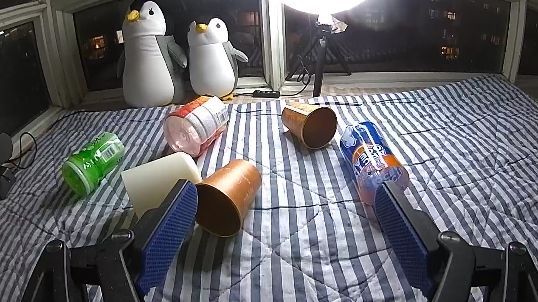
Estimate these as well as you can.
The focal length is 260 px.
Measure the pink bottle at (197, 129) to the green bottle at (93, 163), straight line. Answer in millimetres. My estimate is 191 millimetres.
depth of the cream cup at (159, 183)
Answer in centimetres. Its depth is about 28.3 centimetres.
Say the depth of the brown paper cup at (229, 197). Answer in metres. Its depth is about 0.258 metres.
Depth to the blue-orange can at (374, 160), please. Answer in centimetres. Roughly 30.5 centimetres from the viewpoint.
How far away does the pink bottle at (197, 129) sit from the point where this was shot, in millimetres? I'd estimate 396 millimetres.
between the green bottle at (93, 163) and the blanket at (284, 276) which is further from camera The green bottle is farther.
